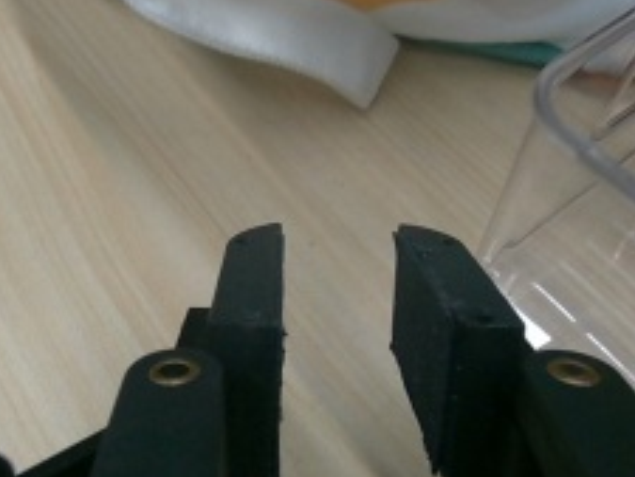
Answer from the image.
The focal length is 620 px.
distance from camera to the spot at [444, 156] = 18.3cm
3D dist the spot at [551, 455] to the spot at [444, 156] = 12.8cm
sensor-to-spot at [551, 455] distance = 6.6cm
